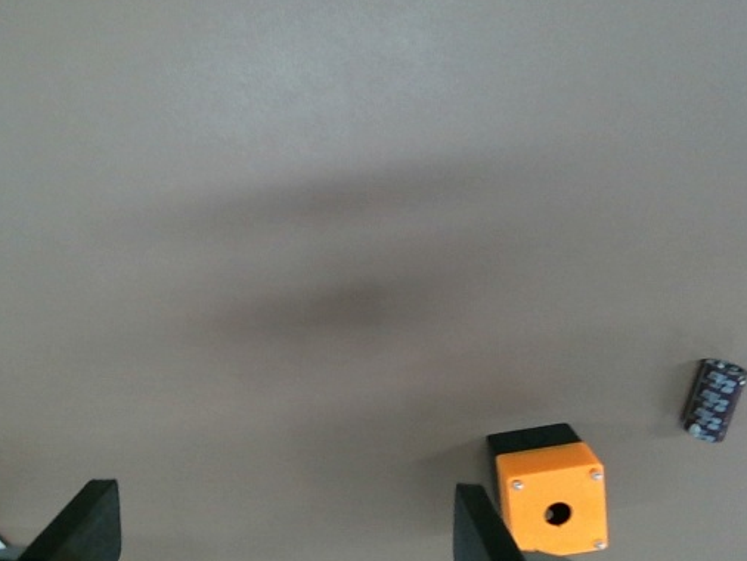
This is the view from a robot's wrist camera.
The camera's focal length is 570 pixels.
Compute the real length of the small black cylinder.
Around 0.066 meters.
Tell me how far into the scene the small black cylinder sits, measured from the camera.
Around 0.451 meters.
